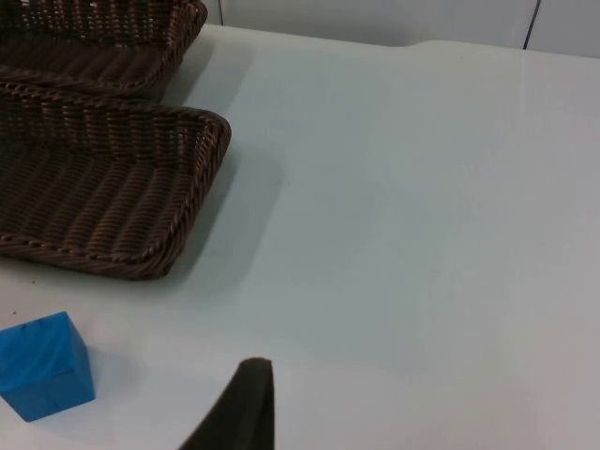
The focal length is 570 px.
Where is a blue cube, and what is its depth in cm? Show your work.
Pixel: (44, 363)
Endpoints: (28, 323), (55, 411)
Apparent size = √((55 - 28)² + (411 - 323)²) = 92 px
Real size ≈ 6.5 cm
Distance from the camera = focal length · real size / apparent size = 570 · 6.5 / 92 = 40.3 cm
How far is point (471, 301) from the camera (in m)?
0.47
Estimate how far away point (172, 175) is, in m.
0.55
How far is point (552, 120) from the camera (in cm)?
61.4
